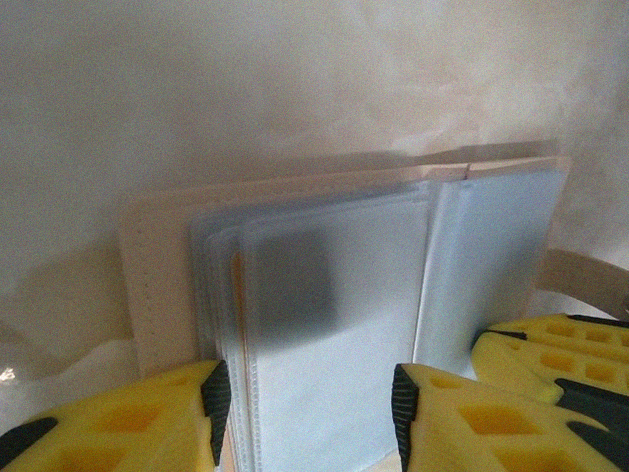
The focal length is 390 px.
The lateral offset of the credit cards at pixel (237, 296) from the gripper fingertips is 2 centimeters left.
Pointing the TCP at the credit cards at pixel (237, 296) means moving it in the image up.
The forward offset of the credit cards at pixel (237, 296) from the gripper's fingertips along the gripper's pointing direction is 1 centimeter.
